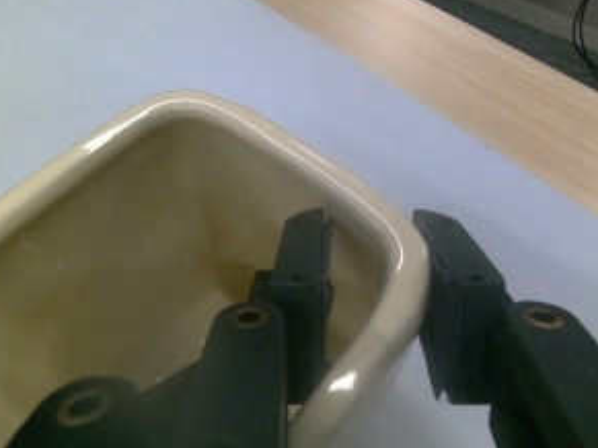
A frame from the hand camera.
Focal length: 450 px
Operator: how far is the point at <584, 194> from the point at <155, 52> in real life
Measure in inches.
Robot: 10.4
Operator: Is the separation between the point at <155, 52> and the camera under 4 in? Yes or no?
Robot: No
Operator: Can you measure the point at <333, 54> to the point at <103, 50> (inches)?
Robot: 5.6
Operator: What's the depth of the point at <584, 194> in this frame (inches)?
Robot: 9.2
